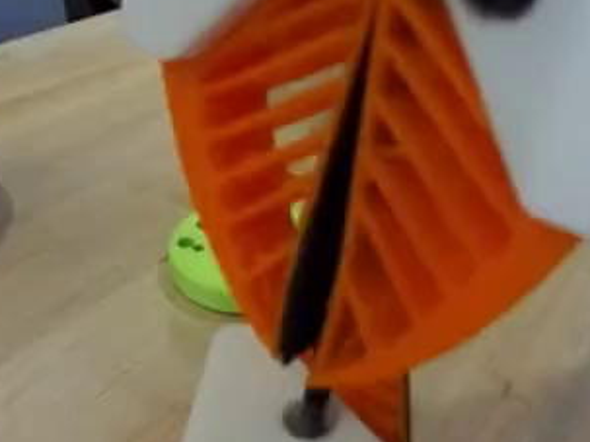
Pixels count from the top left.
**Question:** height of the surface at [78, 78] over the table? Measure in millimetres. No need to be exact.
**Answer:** Measured up from the table, the surface at [78, 78] is at 0 mm.

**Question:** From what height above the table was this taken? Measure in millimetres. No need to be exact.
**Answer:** The lens's height over the table is 281 mm.

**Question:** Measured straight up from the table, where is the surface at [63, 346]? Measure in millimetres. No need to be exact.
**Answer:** Measured up from the table, the surface at [63, 346] is at 0 mm.

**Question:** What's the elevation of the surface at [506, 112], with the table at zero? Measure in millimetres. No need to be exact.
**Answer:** The surface at [506, 112] is 243 mm above the table.

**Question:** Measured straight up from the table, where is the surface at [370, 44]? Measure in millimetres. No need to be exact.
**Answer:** Relative to the table, the height of the surface at [370, 44] is 241 mm.

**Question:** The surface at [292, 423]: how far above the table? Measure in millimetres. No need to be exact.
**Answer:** Relative to the table, the height of the surface at [292, 423] is 173 mm.

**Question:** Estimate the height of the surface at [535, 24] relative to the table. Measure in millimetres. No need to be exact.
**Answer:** The surface at [535, 24] is 253 mm above the table.

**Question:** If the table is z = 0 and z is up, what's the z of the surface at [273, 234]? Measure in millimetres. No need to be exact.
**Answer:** Measured up from the table, the surface at [273, 234] is at 207 mm.

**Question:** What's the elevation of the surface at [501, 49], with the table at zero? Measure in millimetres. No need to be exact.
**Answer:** The surface at [501, 49] is 249 mm above the table.

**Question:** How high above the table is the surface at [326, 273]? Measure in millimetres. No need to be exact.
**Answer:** Relative to the table, the height of the surface at [326, 273] is 204 mm.

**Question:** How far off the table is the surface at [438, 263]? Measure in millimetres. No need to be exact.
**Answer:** Relative to the table, the height of the surface at [438, 263] is 217 mm.

